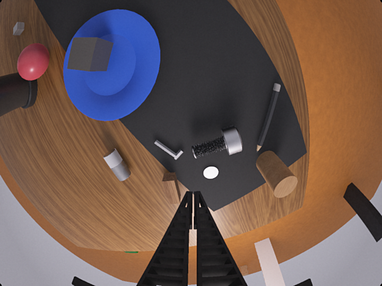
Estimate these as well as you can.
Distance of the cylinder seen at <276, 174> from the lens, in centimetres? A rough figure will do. 18 centimetres.
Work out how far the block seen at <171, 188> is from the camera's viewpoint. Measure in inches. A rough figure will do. 9 inches.
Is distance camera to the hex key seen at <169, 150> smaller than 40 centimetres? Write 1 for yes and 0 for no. 1
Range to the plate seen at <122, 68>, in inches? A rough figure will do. 7 inches.
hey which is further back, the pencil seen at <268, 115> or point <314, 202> Point <314, 202>.
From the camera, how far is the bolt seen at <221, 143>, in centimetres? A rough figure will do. 19 centimetres.
